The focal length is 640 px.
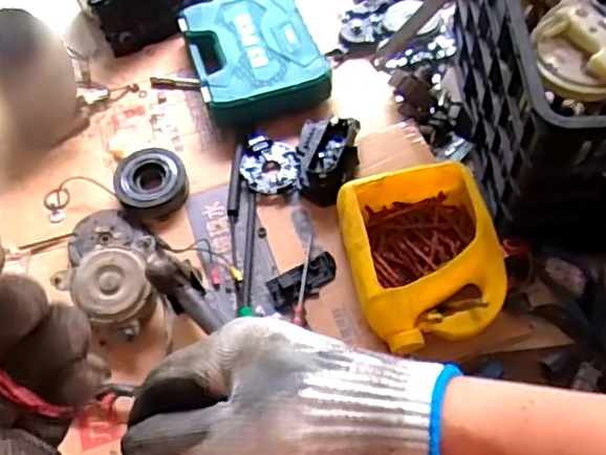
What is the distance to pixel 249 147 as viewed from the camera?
3.150ft

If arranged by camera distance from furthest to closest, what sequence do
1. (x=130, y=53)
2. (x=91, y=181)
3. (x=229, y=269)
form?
1. (x=130, y=53)
2. (x=91, y=181)
3. (x=229, y=269)

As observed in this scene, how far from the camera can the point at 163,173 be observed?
935 millimetres

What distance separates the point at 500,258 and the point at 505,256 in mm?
49

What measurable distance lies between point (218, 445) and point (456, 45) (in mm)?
910

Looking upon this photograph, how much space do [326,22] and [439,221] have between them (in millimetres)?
442

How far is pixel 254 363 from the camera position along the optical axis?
0.847 feet

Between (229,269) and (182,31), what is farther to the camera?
(182,31)

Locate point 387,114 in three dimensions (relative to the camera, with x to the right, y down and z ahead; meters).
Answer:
(0.132, -0.177, 1.002)

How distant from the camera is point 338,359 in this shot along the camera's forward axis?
0.255m

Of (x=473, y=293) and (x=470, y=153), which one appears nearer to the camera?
(x=473, y=293)

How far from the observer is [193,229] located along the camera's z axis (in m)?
0.919

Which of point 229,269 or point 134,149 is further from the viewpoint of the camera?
point 134,149

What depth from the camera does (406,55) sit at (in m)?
1.023

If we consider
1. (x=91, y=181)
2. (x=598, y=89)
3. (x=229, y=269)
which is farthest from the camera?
(x=91, y=181)

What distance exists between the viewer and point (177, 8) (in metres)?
1.080

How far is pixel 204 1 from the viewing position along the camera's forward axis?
109.3cm

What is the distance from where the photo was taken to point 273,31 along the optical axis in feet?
3.349

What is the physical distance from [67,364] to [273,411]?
0.259ft

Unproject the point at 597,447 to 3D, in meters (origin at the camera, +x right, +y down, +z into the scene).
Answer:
(0.102, 0.076, 0.220)

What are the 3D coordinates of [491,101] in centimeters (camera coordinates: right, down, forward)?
(24.8, -16.6, 84.2)

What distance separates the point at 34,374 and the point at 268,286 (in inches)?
24.44

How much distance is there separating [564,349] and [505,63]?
0.353 meters
